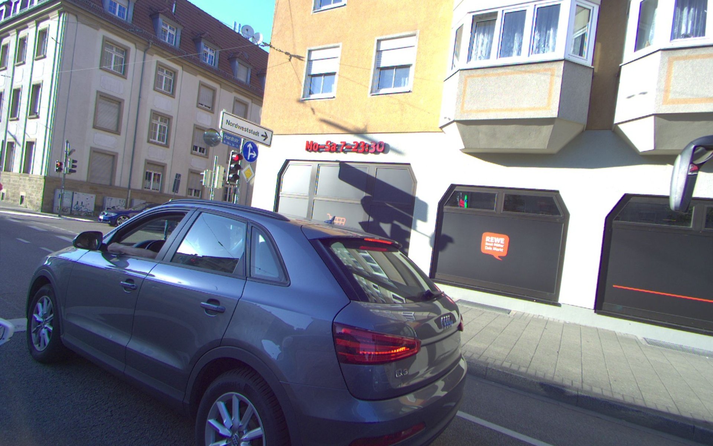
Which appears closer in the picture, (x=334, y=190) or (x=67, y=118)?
(x=334, y=190)

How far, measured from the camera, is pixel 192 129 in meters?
28.2

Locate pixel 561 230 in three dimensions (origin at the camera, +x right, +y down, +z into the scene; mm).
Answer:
(4531, -41, 8172)

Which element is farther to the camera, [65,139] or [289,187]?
[65,139]

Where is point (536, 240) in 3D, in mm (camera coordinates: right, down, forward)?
(4099, 163, 8405)

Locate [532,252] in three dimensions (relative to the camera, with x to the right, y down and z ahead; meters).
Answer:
(4.01, 0.44, 8.44)

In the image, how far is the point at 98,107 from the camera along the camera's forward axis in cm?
2295

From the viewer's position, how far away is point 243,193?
32741mm

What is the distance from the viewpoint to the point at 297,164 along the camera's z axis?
11.9 m

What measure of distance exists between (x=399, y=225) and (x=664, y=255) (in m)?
5.74

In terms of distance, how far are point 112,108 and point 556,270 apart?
88.1 feet

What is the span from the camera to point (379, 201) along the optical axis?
10366mm

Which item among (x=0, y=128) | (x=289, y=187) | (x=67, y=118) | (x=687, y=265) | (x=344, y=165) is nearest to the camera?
(x=687, y=265)

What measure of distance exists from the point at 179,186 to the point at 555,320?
27034 millimetres

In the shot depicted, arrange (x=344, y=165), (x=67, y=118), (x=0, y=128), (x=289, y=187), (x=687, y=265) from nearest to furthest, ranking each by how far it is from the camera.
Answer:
(x=687, y=265)
(x=344, y=165)
(x=289, y=187)
(x=67, y=118)
(x=0, y=128)

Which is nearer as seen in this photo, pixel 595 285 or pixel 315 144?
pixel 595 285

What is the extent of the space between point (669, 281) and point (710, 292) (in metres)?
0.63

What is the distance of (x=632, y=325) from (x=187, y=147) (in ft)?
94.6

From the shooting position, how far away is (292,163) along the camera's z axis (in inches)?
475

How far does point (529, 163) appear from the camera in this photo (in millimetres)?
8495

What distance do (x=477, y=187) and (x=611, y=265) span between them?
128 inches

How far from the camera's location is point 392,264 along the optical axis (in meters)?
2.56

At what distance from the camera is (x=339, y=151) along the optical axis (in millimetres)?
10971
